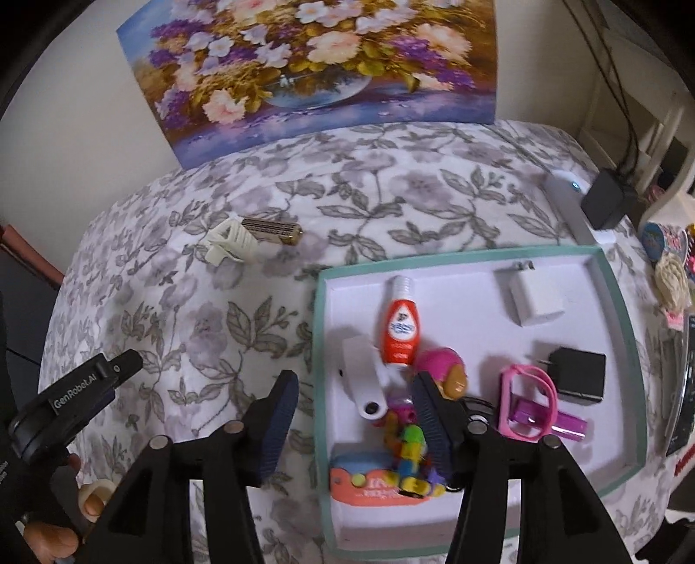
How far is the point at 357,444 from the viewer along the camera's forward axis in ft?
0.60

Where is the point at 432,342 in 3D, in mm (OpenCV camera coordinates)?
(64, 30, 205)

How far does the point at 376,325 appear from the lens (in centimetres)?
21.9

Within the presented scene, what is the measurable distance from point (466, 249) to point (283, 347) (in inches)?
7.64

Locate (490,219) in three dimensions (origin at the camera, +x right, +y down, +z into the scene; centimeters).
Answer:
(14.6, -9.2, 24.6)

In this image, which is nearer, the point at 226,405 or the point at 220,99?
the point at 226,405

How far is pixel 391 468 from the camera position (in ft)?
0.51

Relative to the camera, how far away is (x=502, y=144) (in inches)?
11.59

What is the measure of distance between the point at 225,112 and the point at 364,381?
46.0cm

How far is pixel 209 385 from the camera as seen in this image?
0.23 meters

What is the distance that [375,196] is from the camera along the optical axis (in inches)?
11.03

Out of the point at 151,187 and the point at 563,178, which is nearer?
the point at 563,178

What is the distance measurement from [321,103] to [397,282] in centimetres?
32.2

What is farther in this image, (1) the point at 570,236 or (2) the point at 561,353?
(1) the point at 570,236

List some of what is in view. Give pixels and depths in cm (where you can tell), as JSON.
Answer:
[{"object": "black adapter", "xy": [608, 204]}, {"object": "pink watch", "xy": [528, 401], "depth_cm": 16.2}, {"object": "cream plastic clip", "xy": [229, 241], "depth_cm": 23.4}, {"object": "green-rimmed tray", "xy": [320, 347], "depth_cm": 19.9}, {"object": "white charger", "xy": [537, 295], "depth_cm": 17.8}, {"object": "phone", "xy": [684, 382]}]

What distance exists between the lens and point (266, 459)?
0.07 metres

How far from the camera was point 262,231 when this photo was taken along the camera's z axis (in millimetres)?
271

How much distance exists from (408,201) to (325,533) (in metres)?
0.32
